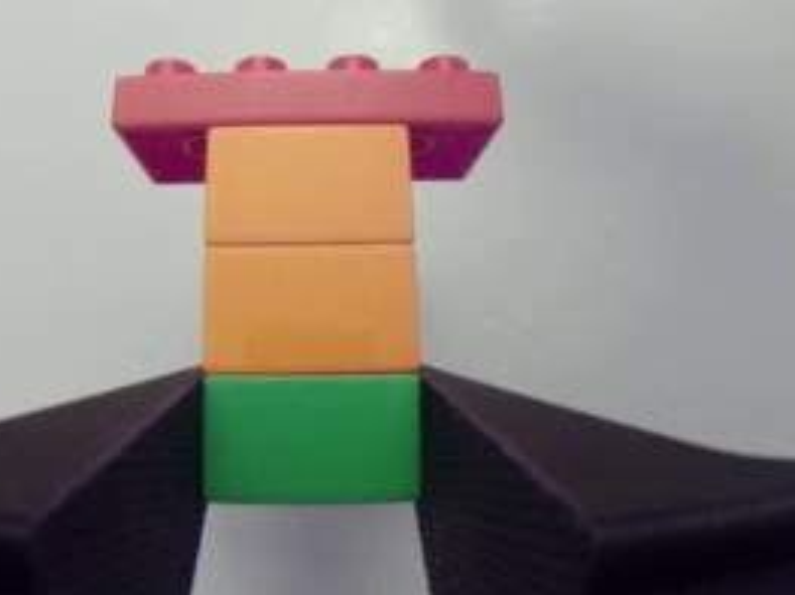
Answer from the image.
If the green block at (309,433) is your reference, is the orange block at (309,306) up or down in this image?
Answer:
up
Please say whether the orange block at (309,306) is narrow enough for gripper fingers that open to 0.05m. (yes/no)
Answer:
yes
